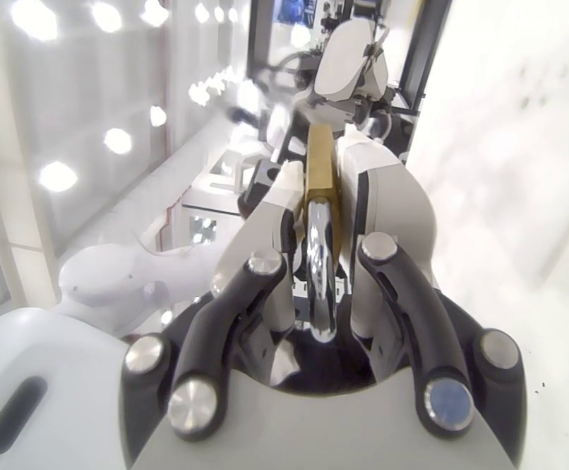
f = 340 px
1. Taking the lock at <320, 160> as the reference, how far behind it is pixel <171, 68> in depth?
~4.95 meters
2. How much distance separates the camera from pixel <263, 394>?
~0.07 meters
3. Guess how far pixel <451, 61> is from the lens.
~0.44 meters
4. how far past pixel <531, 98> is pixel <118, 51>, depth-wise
~3.92 meters
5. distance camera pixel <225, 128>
~6.13 meters
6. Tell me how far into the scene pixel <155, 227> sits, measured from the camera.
~4.82 meters
